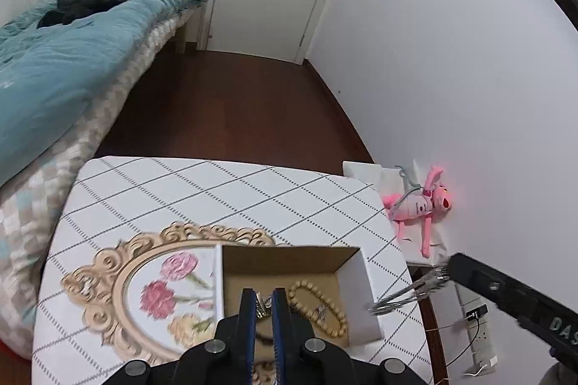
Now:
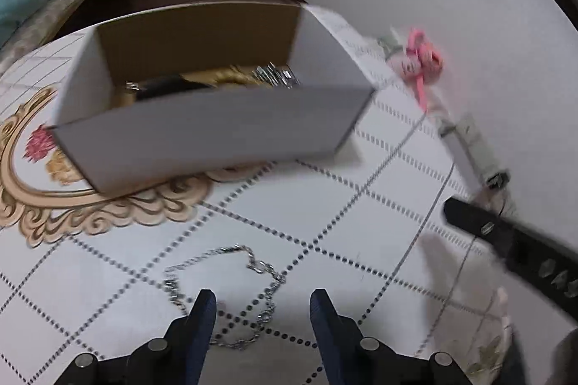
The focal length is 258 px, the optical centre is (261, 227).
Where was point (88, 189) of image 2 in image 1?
hidden
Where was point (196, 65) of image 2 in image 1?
[278, 272]
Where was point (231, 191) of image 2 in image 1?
hidden
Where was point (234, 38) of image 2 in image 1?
[308, 262]
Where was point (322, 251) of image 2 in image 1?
out of view
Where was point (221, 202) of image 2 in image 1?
hidden
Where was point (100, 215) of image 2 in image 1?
hidden
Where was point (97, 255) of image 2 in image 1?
out of view
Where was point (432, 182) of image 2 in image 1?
[405, 358]
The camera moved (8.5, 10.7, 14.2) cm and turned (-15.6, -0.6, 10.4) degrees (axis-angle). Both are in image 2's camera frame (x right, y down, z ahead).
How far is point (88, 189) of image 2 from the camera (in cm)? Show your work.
Same point in image 1: hidden, so can't triangulate
Estimated depth ≈ 14.9 cm
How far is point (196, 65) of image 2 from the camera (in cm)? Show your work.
Same point in image 1: (278, 272)
Lens distortion: too large to triangulate
Estimated depth ≈ 19.2 cm
